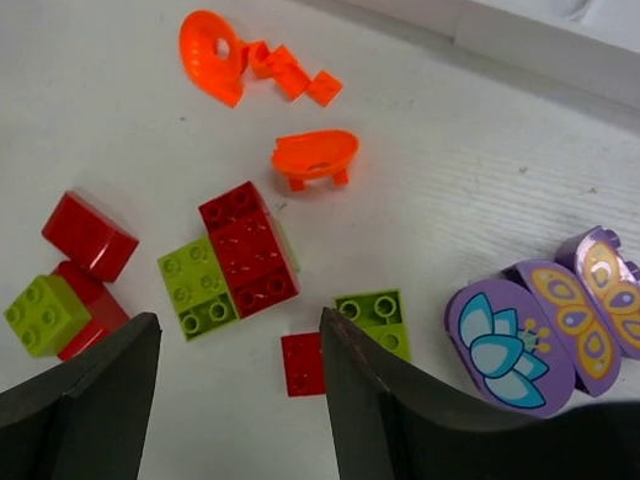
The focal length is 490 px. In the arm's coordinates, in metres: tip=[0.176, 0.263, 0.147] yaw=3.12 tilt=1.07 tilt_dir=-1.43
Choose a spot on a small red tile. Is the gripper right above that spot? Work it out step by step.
Small red tile: at (303, 363)
Going straight down, the gripper lands at: (308, 330)
Gap right in the picture ≈ -0.003 m
Gap up in the picture ≈ -0.016 m
Picture right, in the arm's axes = (cos(yaw), sin(yaw)) = (cos(3.12), sin(3.12)) = (-1.000, 0.022)
Picture up, in the arm's axes = (-sin(yaw), cos(yaw)) = (-0.022, -1.000)
Move = gap right × picture right + gap up × picture up = -0.003 × (-1.000, 0.022) + (-0.016) × (-0.022, -1.000) = (0.003, 0.016) m
Target = tip + move = (0.176, 0.263) + (0.003, 0.016) = (0.179, 0.279) m
Distance to move = √(0.003² + 0.016²) = 0.016 m
Lined up (within 0.02 m)? 0.016 < 0.02, so yes
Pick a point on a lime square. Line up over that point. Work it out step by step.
Lime square: at (374, 320)
Going straight down, the gripper lands at: (308, 330)
Gap right in the picture ≈ 0.035 m
Gap up in the picture ≈ 0.004 m
Picture right, in the arm's axes = (cos(yaw), sin(yaw)) = (cos(3.12), sin(3.12)) = (-1.000, 0.022)
Picture up, in the arm's axes = (-sin(yaw), cos(yaw)) = (-0.022, -1.000)
Move = gap right × picture right + gap up × picture up = 0.035 × (-1.000, 0.022) + 0.004 × (-0.022, -1.000) = (-0.035, -0.003) m
Target = tip + move = (0.176, 0.263) + (-0.035, -0.003) = (0.141, 0.260) m
Distance to move = √((-0.035)² + (-0.003)²) = 0.035 m
Lined up to begin with (within 0.02 m)? 0.035 ≥ 0.02, so no
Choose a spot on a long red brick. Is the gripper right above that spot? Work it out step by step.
Long red brick: at (249, 249)
Going straight down, the gripper lands at: (308, 330)
Gap right in the picture ≈ -0.024 m
Gap up in the picture ≈ 0.040 m
Picture right, in the arm's axes = (cos(yaw), sin(yaw)) = (cos(3.12), sin(3.12)) = (-1.000, 0.022)
Picture up, in the arm's axes = (-sin(yaw), cos(yaw)) = (-0.022, -1.000)
Move = gap right × picture right + gap up × picture up = -0.024 × (-1.000, 0.022) + 0.040 × (-0.022, -1.000) = (0.023, -0.041) m
Target = tip + move = (0.176, 0.263) + (0.023, -0.041) = (0.199, 0.222) m
Distance to move = √(0.023² + (-0.041)²) = 0.047 m
Lined up (within 0.02 m)? 0.047 ≥ 0.02, so no
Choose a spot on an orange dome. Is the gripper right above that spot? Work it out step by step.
Orange dome: at (315, 154)
Going straight down, the gripper lands at: (308, 330)
Gap right in the picture ≈ 0.007 m
Gap up in the picture ≈ 0.095 m
Picture right, in the arm's axes = (cos(yaw), sin(yaw)) = (cos(3.12), sin(3.12)) = (-1.000, 0.022)
Picture up, in the arm's axes = (-sin(yaw), cos(yaw)) = (-0.022, -1.000)
Move = gap right × picture right + gap up × picture up = 0.007 × (-1.000, 0.022) + 0.095 × (-0.022, -1.000) = (-0.009, -0.095) m
Target = tip + move = (0.176, 0.263) + (-0.009, -0.095) = (0.167, 0.168) m
Distance to move = √((-0.009)² + (-0.095)²) = 0.095 m
Lined up (within 0.02 m)? 0.095 ≥ 0.02, so no
